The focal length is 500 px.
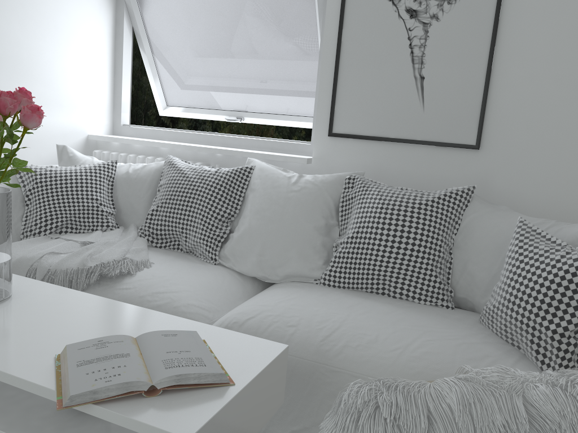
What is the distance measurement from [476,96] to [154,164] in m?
1.58

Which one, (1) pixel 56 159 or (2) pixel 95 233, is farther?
(1) pixel 56 159

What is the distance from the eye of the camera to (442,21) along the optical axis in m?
2.25

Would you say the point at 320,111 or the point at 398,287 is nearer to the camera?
the point at 398,287

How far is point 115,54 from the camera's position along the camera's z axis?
314 cm

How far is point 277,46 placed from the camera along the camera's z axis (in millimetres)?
2897

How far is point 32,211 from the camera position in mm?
2279

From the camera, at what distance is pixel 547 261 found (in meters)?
1.47

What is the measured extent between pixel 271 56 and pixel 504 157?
1457mm

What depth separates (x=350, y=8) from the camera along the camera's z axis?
7.88 ft

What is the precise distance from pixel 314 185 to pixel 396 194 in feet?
1.16

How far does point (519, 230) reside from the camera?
5.39ft

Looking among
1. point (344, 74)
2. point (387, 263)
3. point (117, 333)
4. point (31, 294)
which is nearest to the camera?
point (117, 333)

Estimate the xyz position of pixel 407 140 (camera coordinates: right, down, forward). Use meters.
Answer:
(0.56, -0.36, 2.37)

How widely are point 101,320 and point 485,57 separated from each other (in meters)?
1.89

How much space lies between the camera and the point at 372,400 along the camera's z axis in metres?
0.77

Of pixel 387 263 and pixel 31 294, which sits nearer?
pixel 31 294

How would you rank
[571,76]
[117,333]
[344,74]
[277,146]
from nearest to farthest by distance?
1. [117,333]
2. [571,76]
3. [344,74]
4. [277,146]

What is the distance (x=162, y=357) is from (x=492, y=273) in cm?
124

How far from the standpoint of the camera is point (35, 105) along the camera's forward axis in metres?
1.29

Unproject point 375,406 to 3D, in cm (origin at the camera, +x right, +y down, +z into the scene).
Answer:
(13, 29, 76)

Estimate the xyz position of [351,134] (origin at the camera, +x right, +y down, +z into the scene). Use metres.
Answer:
(0.31, -0.41, 2.47)

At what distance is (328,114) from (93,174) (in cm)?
118
